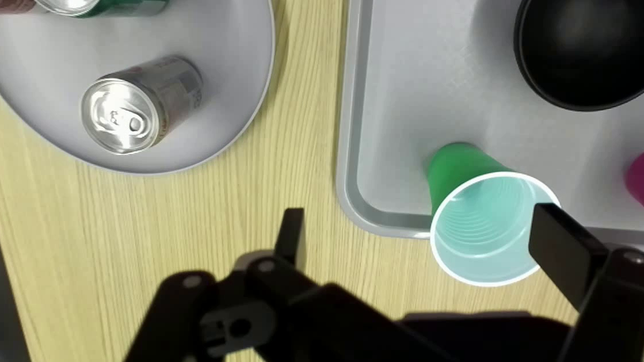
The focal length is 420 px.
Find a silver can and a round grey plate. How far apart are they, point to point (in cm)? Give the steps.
Silver can: pixel (142, 98), depth ~ 28.5 cm
Round grey plate: pixel (45, 52), depth ~ 37.5 cm
Difference across the image ~ 14.1 cm
Depth difference = 37.5 - 28.5 = 9.0 cm
Total distance = sqrt(difference across the image**2 + depth difference**2) = sqrt(14.1**2 + 9.0**2) = 16.7 cm
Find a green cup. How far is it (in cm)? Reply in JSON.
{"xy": [485, 195], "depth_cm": 39.0}
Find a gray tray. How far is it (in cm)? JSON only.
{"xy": [436, 89], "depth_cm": 38.0}
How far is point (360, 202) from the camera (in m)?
0.42
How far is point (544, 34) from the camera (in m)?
0.35
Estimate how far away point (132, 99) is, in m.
0.28
